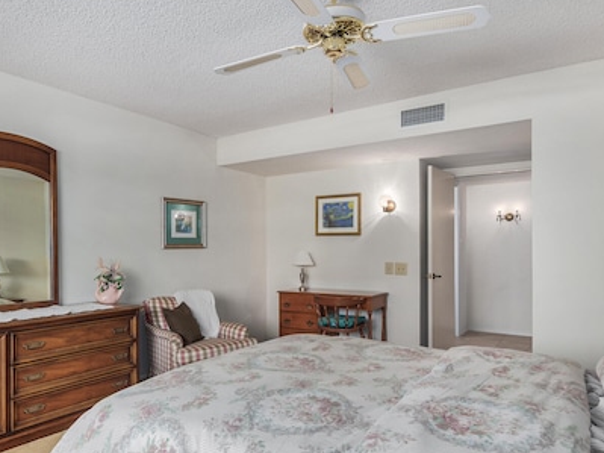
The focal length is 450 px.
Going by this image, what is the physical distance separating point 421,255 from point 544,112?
181cm

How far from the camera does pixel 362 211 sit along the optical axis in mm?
5025

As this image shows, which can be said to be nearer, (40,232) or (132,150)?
(40,232)

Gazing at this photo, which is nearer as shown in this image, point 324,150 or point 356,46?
point 356,46

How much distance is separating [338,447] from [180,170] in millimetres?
3637

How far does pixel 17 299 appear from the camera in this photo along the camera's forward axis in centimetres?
294

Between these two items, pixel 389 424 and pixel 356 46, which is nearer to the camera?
pixel 389 424

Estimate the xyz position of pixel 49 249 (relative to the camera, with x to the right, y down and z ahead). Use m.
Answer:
(-1.91, 0.17, 3.17)

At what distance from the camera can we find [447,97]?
3679 mm

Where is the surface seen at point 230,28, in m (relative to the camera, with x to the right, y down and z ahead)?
(-0.40, -1.09, 2.50)

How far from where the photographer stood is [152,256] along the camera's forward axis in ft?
13.2

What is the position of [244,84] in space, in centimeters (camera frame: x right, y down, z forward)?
(-44, -105, 337)

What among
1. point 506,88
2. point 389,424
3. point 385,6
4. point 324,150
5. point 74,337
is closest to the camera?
point 389,424

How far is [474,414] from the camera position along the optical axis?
138 centimetres

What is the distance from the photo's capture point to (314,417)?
55.2 inches

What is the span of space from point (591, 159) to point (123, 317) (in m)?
3.45

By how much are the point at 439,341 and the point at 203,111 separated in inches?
131

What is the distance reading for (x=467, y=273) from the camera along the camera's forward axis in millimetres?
6540

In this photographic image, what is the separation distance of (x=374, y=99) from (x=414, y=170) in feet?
3.79

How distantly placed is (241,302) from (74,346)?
2408 mm

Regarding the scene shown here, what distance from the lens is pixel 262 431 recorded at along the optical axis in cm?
130

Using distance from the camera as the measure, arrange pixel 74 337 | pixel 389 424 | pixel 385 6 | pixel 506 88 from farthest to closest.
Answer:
pixel 506 88
pixel 74 337
pixel 385 6
pixel 389 424

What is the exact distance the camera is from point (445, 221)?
5.19 metres
